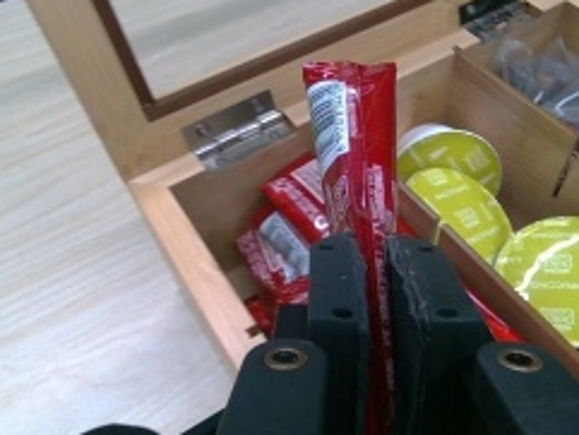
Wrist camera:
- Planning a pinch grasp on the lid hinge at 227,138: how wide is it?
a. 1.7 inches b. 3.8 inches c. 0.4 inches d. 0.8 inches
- d
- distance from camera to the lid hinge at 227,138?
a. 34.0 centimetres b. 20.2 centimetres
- b
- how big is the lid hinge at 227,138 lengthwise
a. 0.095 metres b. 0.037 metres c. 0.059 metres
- b
